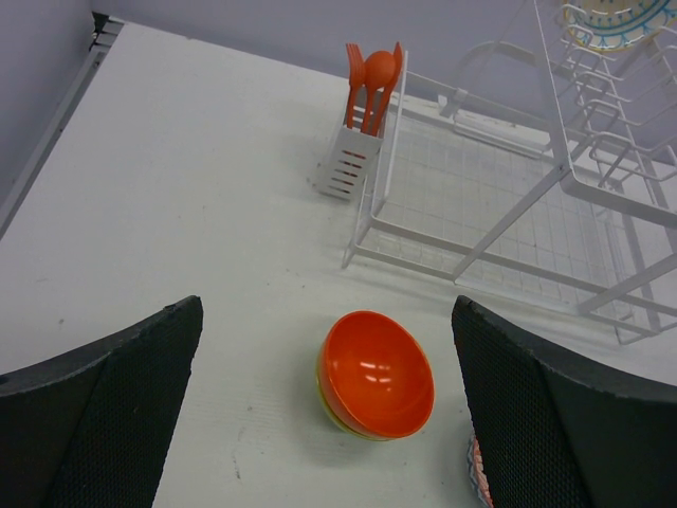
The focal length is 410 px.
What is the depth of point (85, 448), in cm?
8.6
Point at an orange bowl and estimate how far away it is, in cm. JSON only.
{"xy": [374, 376], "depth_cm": 38.6}
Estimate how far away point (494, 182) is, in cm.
64.1
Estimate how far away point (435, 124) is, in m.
0.638
